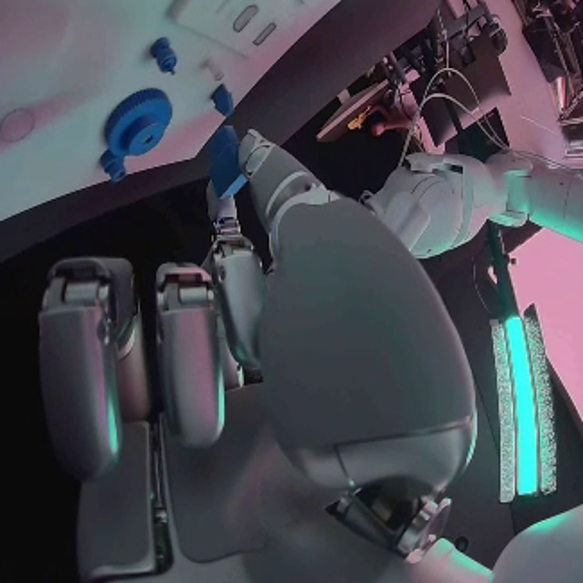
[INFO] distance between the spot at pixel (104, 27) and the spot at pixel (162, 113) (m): 0.090
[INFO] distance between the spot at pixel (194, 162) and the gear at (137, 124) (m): 0.224
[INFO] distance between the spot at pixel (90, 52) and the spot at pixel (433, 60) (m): 0.833
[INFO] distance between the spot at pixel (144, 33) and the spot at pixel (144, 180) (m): 0.221
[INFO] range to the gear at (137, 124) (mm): 143
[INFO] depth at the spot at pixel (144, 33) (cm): 9.1
